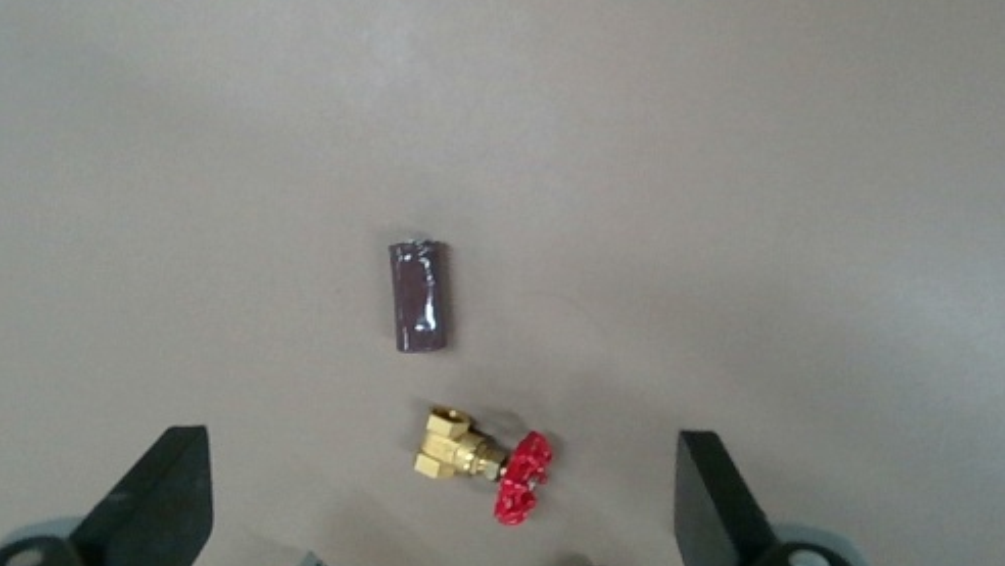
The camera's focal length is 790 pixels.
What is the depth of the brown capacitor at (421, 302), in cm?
44.6
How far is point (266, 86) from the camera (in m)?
0.484
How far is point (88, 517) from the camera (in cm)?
11.7
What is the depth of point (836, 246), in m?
0.443
